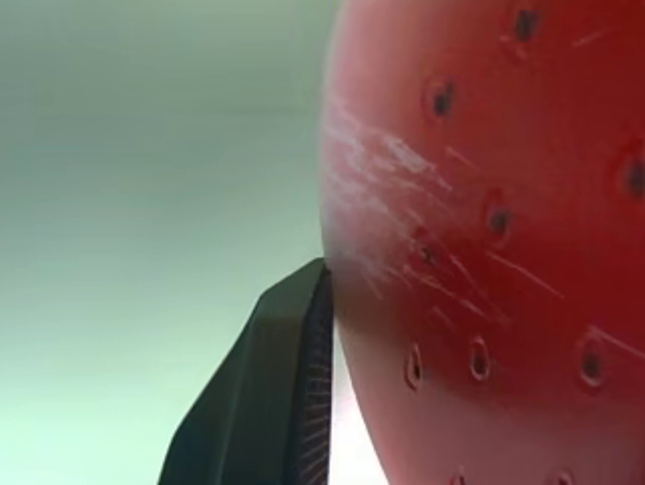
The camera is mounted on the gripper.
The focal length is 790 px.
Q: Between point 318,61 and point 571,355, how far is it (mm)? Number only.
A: 144
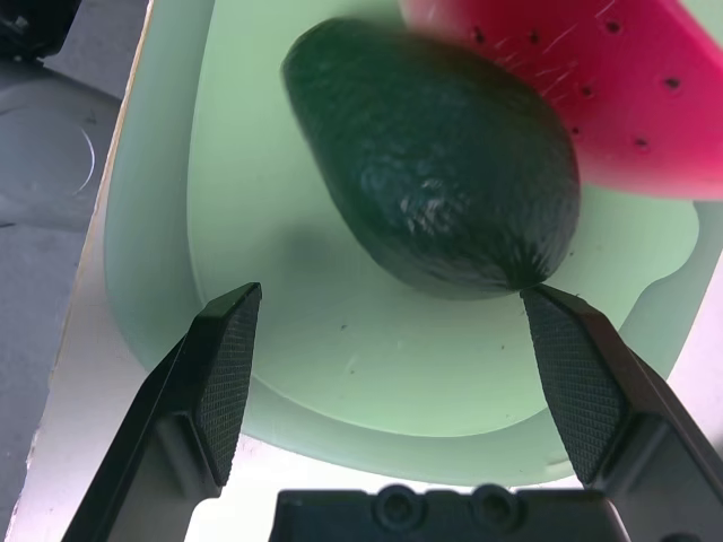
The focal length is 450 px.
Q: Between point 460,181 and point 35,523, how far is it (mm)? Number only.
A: 185
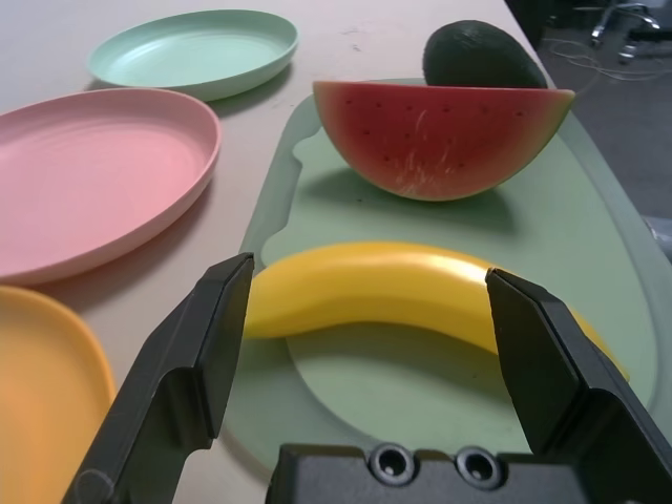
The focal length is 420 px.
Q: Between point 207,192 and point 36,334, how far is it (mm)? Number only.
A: 135
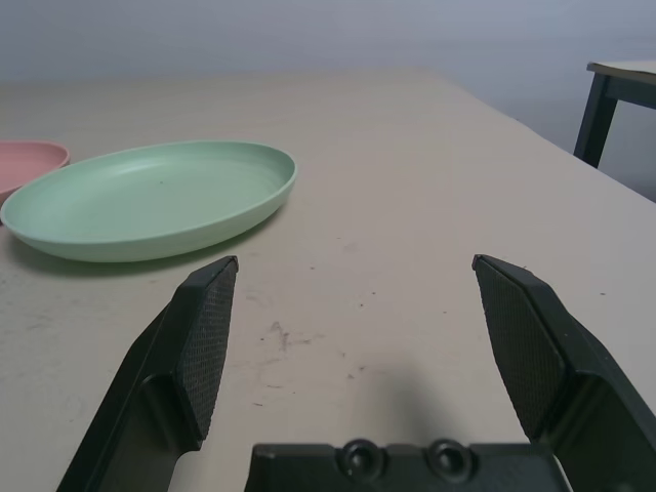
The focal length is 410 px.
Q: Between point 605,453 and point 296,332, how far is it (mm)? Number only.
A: 134
